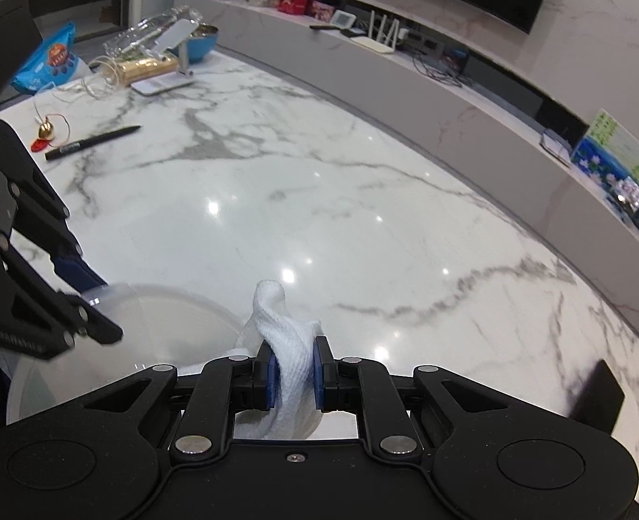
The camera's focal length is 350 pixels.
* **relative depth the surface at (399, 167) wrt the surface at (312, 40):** -0.975 m
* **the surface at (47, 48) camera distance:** 0.467 m
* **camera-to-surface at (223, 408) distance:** 0.068 m
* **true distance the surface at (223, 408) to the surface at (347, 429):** 0.202 m
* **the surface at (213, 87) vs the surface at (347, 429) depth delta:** 0.303 m
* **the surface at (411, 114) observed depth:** 1.389 m
